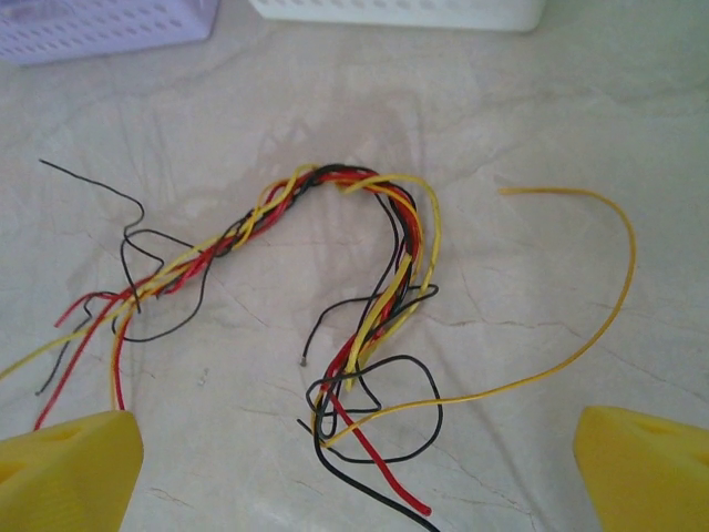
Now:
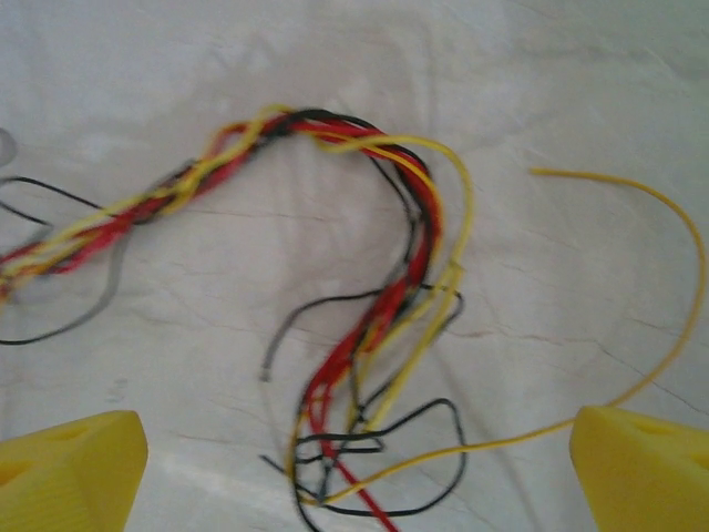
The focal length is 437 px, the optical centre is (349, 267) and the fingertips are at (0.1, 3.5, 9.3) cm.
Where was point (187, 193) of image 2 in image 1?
[246, 232]
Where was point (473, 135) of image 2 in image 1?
[454, 170]
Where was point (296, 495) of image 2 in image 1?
[317, 442]
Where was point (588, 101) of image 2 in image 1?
[545, 132]
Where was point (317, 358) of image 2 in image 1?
[340, 347]
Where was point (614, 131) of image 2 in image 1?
[567, 153]
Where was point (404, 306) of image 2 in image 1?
[398, 302]
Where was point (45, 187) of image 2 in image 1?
[162, 236]
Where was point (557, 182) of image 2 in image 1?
[522, 197]
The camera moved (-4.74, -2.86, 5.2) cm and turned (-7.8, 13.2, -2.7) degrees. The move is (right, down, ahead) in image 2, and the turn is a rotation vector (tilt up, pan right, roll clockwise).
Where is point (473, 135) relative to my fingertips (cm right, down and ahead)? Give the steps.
Same point in image 1: (454, 170)
Lens distortion: small
Without the rotation = (454, 170) rotated by (7.8, -13.2, 2.7) degrees = (359, 112)
Disparity in x = 359 − 473 = -114 px
Pixels from centre = 359 − 349 = 10 px
Depth = (focal length × move right − pixels from centre × move ahead) ÷ disparity = (437 × (-4.74) − 10 × 5.2) ÷ (-114) = (-2071.38 − 52) ÷ (-114) = -2123.38 ÷ (-114) = 18.6 cm
Right of the camera = (x − centre x) × depth ÷ focal length = (473 − 349) × 18.6 ÷ 437 = 5.3 cm
Down from the camera = (y − centre y) × depth ÷ focal length = (135 − 267) × 18.6 ÷ 437 = -5.6 cm
Offset = (right, down, depth) − fingertips = (5.3, -5.6, 18.6) − (0.1, 3.5, 9.3) = (5.2, -9.1, 9.3) cm
Would the fingertips close on that exact spot? no
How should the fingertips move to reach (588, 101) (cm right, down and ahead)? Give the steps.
Same point in image 1: (545, 132)
Lens distortion: small
Without the rotation = (545, 132) rotated by (7.8, -13.2, 2.7) degrees = (447, 83)
Disparity in x = 447 − 588 = -141 px
Pixels from centre = 447 − 349 = 98 px
Depth = (focal length × move right − pixels from centre × move ahead) ÷ disparity = (437 × (-4.74) − 98 × 5.2) ÷ (-141) = (-2071.38 − 509.6) ÷ (-141) = -2580.98 ÷ (-141) = 18.3 cm
Right of the camera ≈ 10.2 cm
Down from the camera ≈ -7.0 cm
Offset = (right, down, depth) − fingertips = (10.2, -7.0, 18.3) − (0.1, 3.5, 9.3) = (10.1, -10.5, 9.0) cm
Would the fingertips close on that exact spot? no
